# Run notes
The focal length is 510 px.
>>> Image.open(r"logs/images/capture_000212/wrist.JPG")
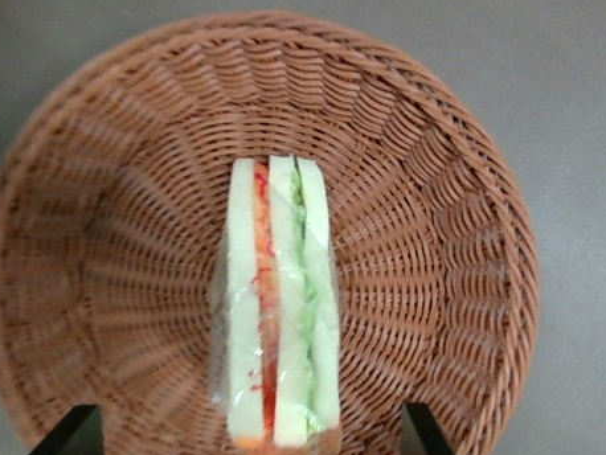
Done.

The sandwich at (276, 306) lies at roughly 223 millimetres from the camera.
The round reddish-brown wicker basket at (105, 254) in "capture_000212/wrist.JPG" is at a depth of 305 millimetres.
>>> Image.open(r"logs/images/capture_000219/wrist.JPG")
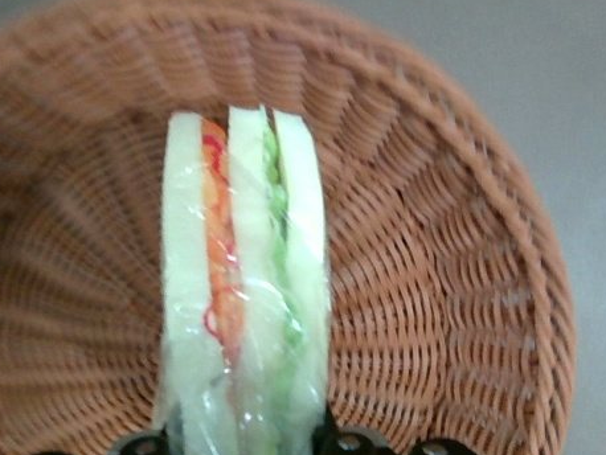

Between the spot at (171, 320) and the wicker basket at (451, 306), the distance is 142 millimetres.
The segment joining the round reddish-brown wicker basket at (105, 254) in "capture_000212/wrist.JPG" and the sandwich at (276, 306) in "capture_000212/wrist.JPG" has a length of 134 millimetres.
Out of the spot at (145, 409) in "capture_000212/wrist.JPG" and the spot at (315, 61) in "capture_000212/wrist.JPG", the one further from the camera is the spot at (145, 409) in "capture_000212/wrist.JPG".
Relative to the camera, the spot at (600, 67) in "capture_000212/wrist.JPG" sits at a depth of 296 millimetres.
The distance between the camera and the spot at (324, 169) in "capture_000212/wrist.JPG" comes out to 295 millimetres.
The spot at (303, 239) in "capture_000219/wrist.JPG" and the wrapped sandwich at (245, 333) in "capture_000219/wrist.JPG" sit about 32 millimetres from each other.
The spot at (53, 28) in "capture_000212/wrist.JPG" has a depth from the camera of 309 millimetres.
